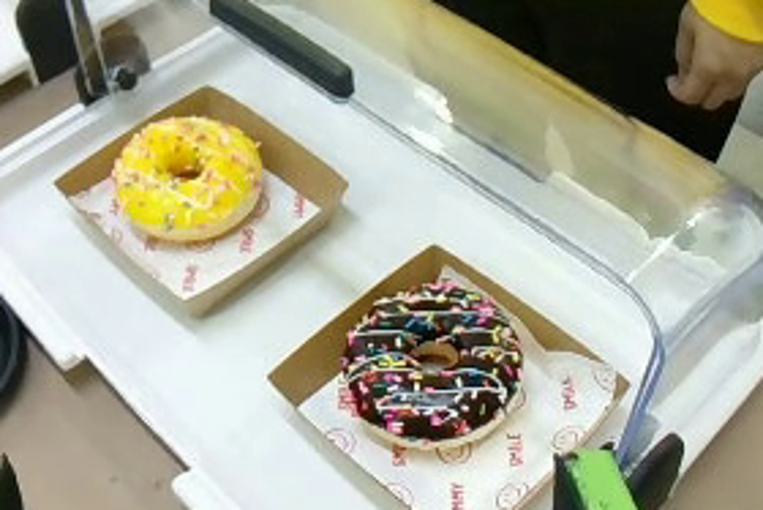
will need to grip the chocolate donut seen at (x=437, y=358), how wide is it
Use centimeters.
Approximately 9.0 cm.
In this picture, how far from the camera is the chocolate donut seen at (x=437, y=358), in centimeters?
Approximately 49.2 cm.
